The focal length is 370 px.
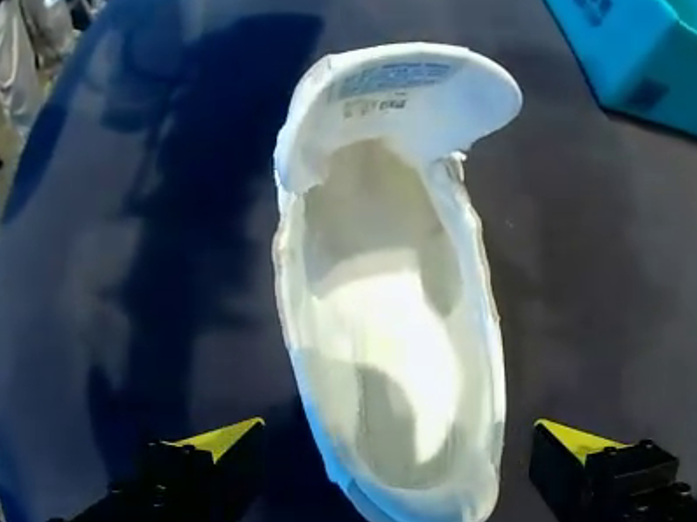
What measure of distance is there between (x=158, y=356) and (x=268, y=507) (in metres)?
0.123

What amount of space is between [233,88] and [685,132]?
1.656 feet

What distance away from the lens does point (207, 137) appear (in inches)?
10.88

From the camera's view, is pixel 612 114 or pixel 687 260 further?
pixel 612 114

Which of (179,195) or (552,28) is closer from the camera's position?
(179,195)

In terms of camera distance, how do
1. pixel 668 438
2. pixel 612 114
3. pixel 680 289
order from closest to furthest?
1. pixel 668 438
2. pixel 680 289
3. pixel 612 114

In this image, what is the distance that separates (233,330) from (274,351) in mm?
31

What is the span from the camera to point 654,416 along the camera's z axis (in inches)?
7.82

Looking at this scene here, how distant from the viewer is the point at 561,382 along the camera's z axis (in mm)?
213

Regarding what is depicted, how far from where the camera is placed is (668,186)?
0.863ft

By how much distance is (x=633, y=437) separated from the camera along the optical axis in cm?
19.5

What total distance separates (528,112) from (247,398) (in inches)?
12.57

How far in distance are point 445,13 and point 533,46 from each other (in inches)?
4.01

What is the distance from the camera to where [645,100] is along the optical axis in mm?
260

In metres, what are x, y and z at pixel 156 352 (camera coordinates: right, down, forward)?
(-0.135, 0.059, 0.225)

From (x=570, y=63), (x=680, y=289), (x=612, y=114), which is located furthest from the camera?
(x=570, y=63)

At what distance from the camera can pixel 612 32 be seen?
244 mm

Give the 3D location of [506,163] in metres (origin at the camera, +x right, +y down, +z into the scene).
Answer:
(0.122, -0.079, 0.265)

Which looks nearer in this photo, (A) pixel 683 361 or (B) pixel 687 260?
(A) pixel 683 361

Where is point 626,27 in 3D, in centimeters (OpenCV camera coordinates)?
(24.8, -23.5, 22.2)

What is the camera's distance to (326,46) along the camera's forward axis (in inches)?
12.10

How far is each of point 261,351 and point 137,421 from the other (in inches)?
4.33

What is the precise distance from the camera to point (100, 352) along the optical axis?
0.737ft
